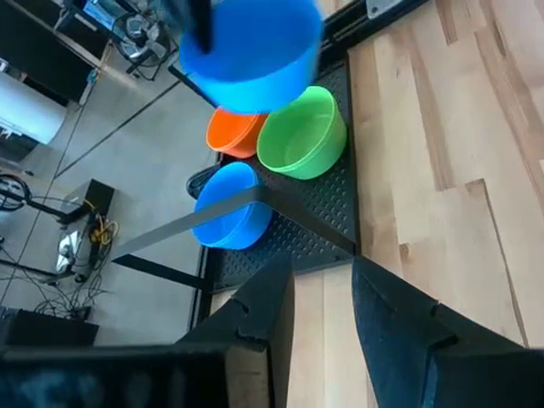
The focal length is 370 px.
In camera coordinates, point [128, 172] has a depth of 3.3 m.
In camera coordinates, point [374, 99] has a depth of 0.5 m.
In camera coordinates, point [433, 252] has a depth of 0.3 m.
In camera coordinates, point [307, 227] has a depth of 0.3 m.
